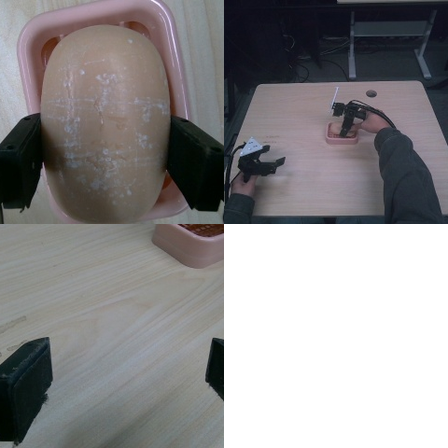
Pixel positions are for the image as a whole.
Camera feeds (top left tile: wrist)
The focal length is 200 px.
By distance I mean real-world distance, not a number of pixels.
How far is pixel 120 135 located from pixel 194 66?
0.094 metres

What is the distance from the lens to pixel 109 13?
0.104 metres

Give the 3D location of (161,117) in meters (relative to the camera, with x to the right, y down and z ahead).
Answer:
(0.019, 0.002, 0.084)

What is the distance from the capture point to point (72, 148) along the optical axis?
0.249 feet

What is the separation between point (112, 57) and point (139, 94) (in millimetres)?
17

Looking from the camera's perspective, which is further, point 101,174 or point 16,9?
point 16,9

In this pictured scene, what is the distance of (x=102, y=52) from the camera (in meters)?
0.076

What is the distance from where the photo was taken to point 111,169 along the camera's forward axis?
0.248 feet

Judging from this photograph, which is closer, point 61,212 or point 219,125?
point 61,212

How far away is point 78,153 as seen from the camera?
7.6cm

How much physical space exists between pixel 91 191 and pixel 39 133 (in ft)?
0.105

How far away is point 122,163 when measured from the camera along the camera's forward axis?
0.076 meters

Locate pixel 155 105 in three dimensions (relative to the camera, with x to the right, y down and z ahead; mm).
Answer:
(16, -3, 81)

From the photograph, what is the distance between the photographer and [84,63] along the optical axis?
7.6 centimetres

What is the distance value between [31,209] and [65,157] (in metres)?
0.093

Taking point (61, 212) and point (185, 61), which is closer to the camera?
point (61, 212)

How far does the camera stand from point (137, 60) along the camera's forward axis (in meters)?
0.079
